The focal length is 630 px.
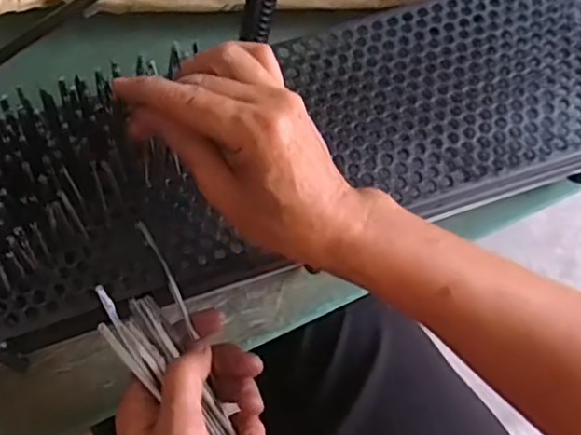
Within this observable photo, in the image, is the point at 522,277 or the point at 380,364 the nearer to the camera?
the point at 522,277

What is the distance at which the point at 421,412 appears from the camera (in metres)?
0.490

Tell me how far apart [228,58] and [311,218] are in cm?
8.9

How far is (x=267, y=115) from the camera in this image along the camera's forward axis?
0.944 ft

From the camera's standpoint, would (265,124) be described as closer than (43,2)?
Yes

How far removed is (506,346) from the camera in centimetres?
33.3

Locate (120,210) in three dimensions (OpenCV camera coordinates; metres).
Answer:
(-0.108, -0.004, 0.390)

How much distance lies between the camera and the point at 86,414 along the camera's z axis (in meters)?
0.419

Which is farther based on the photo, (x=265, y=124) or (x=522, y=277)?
(x=522, y=277)

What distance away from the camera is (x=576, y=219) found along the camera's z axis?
4.088 ft

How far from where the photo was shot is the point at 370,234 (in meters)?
0.324

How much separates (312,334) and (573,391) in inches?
8.40

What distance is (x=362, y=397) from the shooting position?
0.500 meters

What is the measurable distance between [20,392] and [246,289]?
173 mm

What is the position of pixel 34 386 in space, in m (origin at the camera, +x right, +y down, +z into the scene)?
(-0.175, 0.116, 0.418)

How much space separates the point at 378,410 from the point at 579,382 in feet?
0.610

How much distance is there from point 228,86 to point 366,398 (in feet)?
0.940

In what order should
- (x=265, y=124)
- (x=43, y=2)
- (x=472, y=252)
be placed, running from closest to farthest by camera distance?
(x=265, y=124) → (x=472, y=252) → (x=43, y=2)

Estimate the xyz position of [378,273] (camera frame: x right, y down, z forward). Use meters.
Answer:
(0.039, 0.026, 0.325)

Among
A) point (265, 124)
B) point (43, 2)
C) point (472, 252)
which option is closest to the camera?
point (265, 124)

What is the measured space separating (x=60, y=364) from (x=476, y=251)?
0.273 metres

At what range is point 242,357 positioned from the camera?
0.354 metres

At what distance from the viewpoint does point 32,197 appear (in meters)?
0.330
